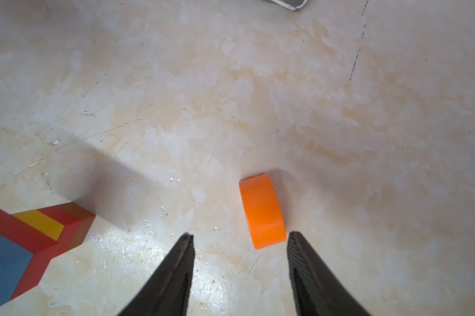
Input: How much farther forward along the tool axis is the orange half-round dome brick @ (263, 211) than the fingertips? No need to be exact.
Output: Around 7 cm forward.
Input: Does the direction the gripper faces take it within 3.5 cm of the orange half-round dome brick @ (263, 211)? (yes/no)
Output: No
